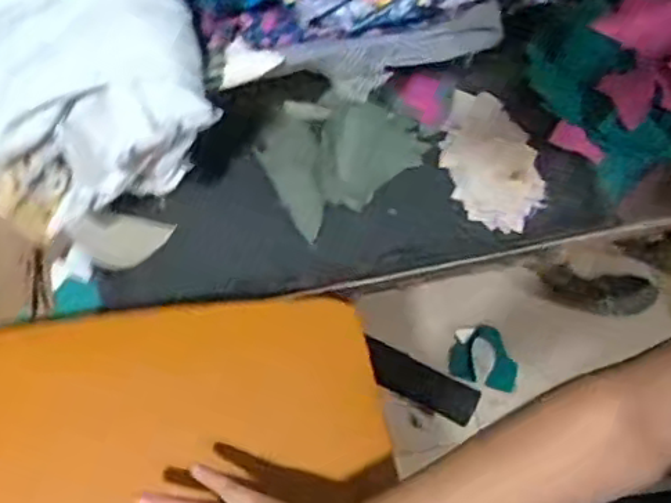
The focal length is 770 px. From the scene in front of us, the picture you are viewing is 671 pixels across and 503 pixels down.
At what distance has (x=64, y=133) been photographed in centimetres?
51.3

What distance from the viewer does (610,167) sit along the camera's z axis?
2.816 ft

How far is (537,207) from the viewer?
808 mm

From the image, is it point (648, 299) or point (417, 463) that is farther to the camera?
point (648, 299)

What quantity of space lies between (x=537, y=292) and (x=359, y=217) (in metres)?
0.704

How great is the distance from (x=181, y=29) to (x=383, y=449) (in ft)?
1.127

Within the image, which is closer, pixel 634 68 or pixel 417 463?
pixel 634 68

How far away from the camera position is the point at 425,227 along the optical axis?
812 mm

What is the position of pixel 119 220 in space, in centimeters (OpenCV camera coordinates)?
(-21.8, -3.1, 77.6)

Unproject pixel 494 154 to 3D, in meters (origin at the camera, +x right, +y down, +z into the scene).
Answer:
(0.169, -0.104, 0.825)

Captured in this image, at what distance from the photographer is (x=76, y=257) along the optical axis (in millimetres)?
769

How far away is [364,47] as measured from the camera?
0.565m

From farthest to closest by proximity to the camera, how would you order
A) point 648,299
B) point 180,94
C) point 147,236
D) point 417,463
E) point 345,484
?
point 648,299, point 417,463, point 147,236, point 345,484, point 180,94

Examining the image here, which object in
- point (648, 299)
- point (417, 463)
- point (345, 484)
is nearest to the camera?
point (345, 484)

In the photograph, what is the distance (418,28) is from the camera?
22.23 inches

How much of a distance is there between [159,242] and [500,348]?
0.799 meters

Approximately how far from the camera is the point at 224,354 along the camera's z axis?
639 millimetres

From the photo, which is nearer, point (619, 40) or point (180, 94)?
point (180, 94)

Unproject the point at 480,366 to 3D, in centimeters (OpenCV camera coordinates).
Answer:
(26.0, 20.7, 139.1)

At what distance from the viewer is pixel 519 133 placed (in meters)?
0.854

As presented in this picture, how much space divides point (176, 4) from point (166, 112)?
3.10 inches

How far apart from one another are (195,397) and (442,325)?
0.832 metres

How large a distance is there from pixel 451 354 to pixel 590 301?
0.900 feet
